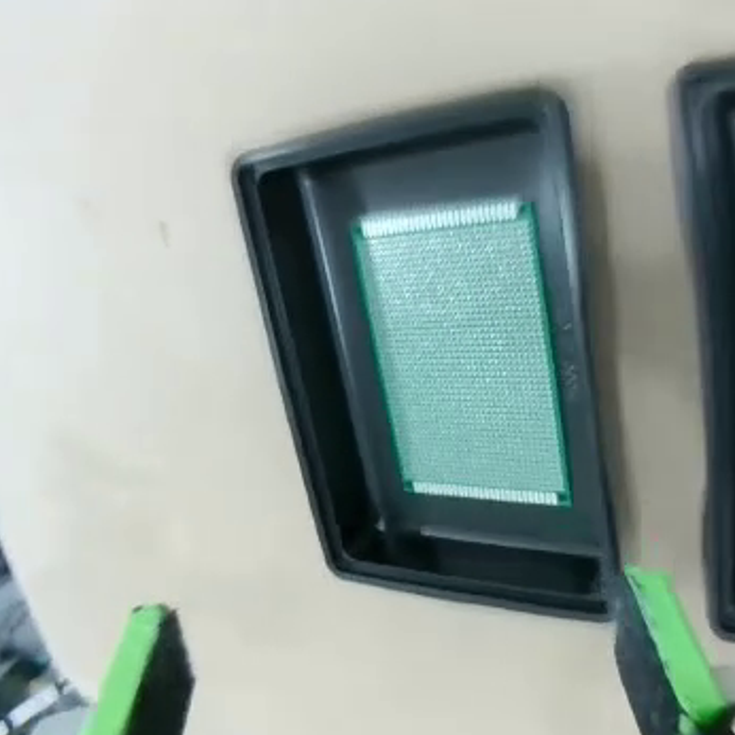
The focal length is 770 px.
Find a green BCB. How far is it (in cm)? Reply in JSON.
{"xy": [464, 357], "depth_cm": 30.0}
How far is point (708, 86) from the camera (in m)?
0.192
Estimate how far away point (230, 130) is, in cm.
32.0
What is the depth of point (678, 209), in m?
0.239
